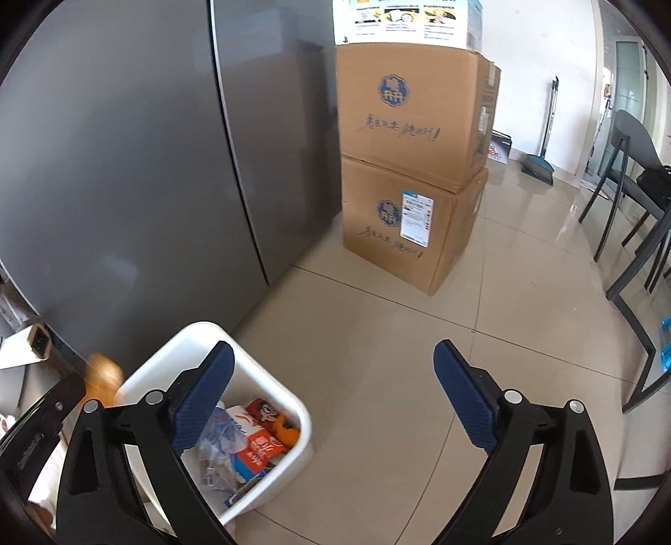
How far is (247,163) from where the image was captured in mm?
440

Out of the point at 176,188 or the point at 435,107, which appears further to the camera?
the point at 435,107

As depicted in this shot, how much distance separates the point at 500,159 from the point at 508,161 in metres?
0.137

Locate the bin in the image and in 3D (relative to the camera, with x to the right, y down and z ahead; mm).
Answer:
[260, 377], at (-85, 117, 268)

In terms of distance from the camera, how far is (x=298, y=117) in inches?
20.44

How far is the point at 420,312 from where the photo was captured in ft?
2.072

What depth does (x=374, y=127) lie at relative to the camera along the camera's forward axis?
503 mm

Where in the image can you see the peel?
(103, 373)

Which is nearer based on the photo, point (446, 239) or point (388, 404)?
point (388, 404)

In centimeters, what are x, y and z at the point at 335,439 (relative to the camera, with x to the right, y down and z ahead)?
(0.0, 31.9, 42.7)

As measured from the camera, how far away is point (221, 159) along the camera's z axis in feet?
1.252

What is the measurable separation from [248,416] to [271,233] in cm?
39.8

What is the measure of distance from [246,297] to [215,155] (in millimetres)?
323

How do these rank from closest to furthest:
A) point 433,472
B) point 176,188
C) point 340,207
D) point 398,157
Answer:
point 176,188
point 433,472
point 398,157
point 340,207

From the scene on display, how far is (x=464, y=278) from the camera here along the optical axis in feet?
2.328

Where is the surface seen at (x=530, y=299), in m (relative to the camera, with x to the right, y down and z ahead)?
(0.606, 0.077, 0.637)

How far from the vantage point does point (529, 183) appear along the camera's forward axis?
1.260 m

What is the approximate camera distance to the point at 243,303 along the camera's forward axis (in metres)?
0.563

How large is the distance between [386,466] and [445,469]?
0.394 ft
